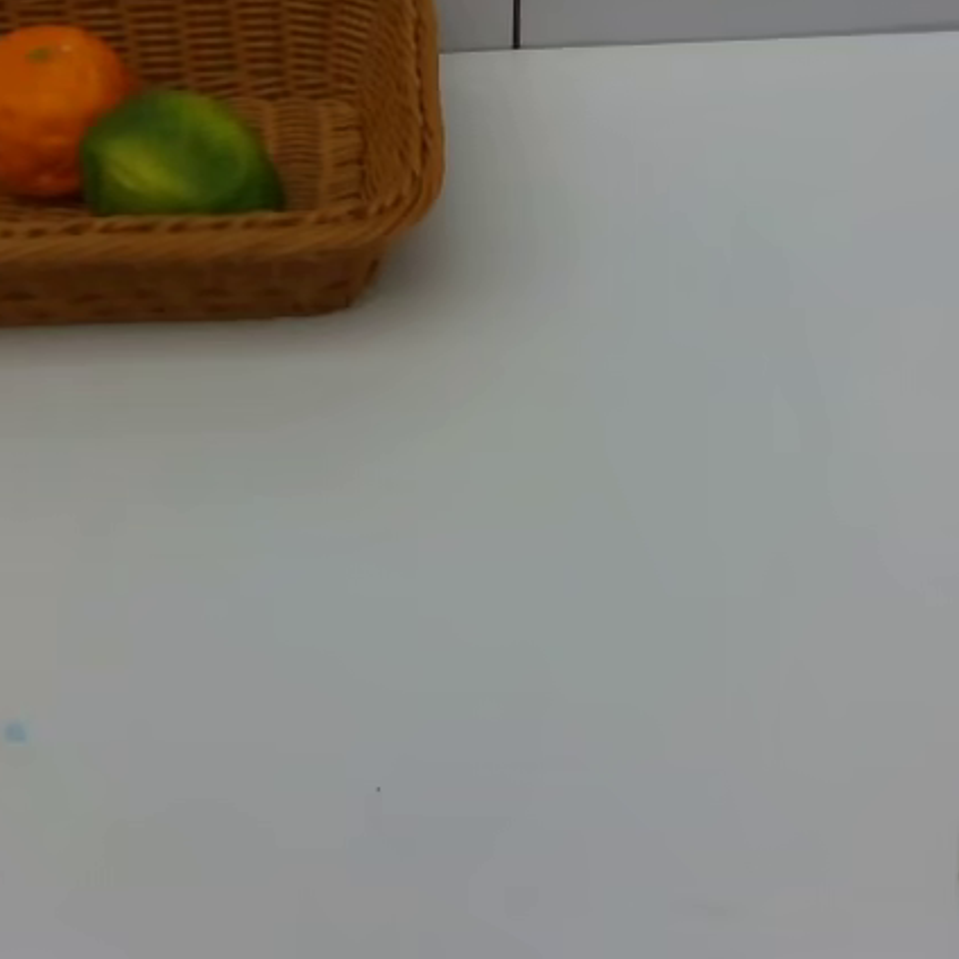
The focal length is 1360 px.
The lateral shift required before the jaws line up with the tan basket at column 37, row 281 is 144 millimetres left.
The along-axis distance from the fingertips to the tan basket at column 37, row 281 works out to 393 millimetres.
